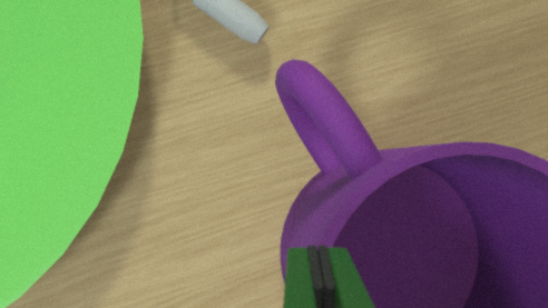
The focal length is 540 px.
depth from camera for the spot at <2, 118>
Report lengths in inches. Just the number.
7.6
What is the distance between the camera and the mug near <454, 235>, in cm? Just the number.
20.3
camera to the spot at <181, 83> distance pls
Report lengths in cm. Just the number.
20.2
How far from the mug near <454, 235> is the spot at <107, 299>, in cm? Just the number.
13.2
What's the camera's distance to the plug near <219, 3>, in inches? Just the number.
7.6
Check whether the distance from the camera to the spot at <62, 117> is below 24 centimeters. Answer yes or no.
yes
